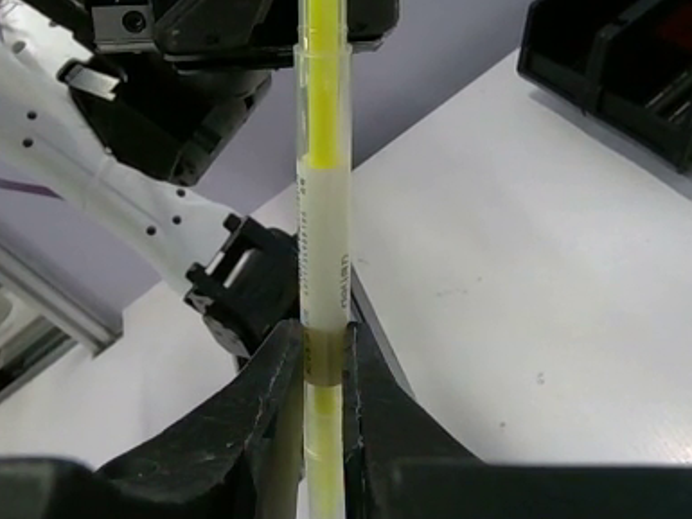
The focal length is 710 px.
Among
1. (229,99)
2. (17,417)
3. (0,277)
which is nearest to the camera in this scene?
(229,99)

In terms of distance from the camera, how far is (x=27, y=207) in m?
0.776

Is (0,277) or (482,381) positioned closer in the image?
(482,381)

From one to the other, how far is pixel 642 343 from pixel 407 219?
0.922 ft

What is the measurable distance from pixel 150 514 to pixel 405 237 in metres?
0.622

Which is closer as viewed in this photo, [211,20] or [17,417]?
[211,20]

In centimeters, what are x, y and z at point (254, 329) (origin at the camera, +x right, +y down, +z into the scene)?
(-6.5, 5.0, 50.7)

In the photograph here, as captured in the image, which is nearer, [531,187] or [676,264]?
[676,264]

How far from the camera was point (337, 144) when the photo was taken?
12.5 centimetres

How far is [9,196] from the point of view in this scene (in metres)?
0.764

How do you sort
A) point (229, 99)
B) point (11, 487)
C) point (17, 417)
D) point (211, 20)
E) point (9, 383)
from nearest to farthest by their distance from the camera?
1. point (11, 487)
2. point (211, 20)
3. point (229, 99)
4. point (17, 417)
5. point (9, 383)

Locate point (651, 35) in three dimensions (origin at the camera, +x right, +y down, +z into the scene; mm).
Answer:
(243, -179, 552)

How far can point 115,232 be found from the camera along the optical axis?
0.496m

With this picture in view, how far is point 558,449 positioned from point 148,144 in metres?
0.298

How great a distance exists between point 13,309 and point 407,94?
70.4 cm

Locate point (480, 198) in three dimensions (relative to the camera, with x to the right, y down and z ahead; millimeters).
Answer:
(121, -55, 635)

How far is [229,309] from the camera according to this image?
498mm

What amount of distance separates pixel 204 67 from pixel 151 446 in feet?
0.423

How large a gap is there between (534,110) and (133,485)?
66.3 cm

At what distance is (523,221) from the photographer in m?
0.582

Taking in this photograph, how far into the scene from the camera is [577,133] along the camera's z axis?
2.016ft

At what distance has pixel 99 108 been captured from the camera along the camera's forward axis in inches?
12.79

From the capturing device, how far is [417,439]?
85 mm
